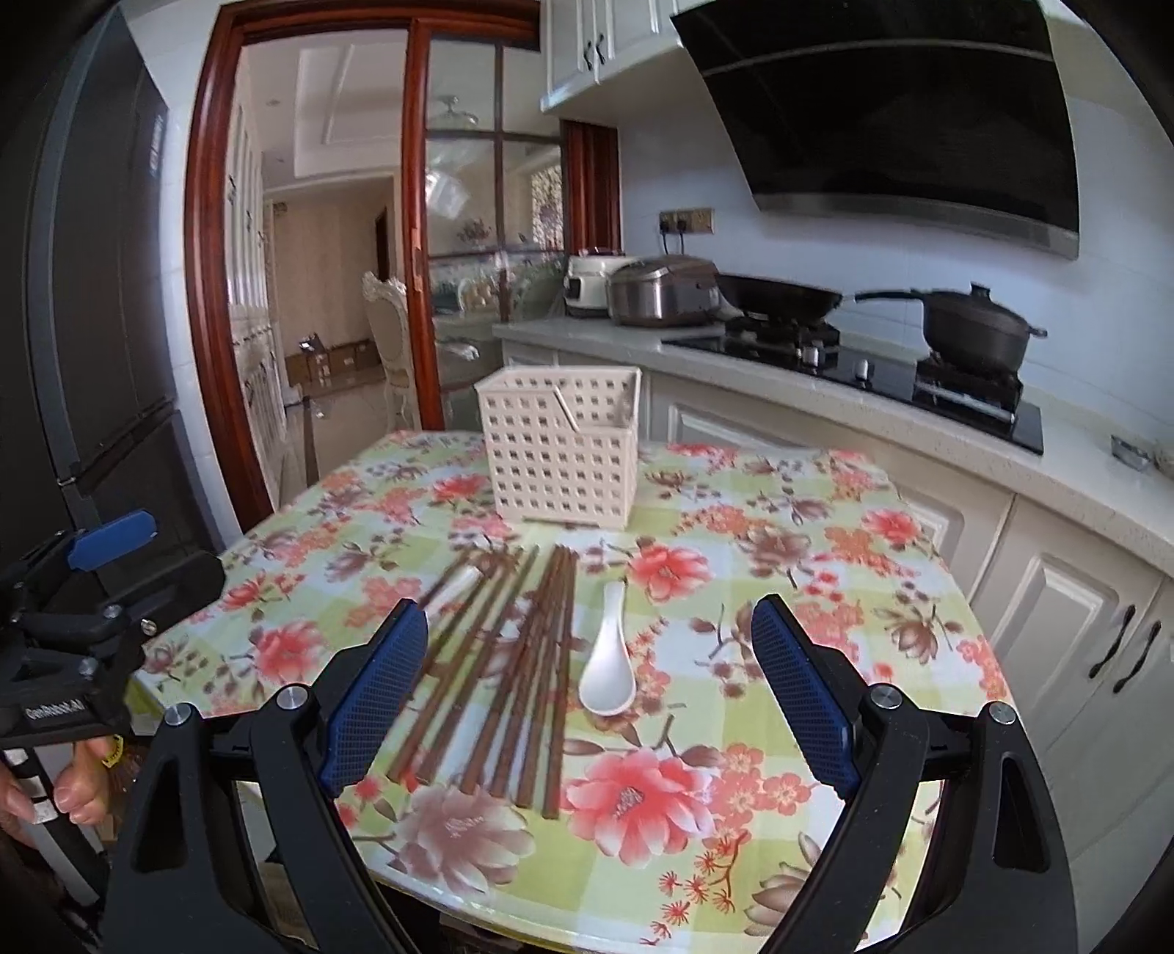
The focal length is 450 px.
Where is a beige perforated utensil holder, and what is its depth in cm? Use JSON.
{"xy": [561, 448], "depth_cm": 42.9}
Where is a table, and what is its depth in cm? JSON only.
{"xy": [807, 558], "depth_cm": 40.1}
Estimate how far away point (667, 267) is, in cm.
114.1
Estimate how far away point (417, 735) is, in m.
0.24
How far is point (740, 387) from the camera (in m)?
0.73
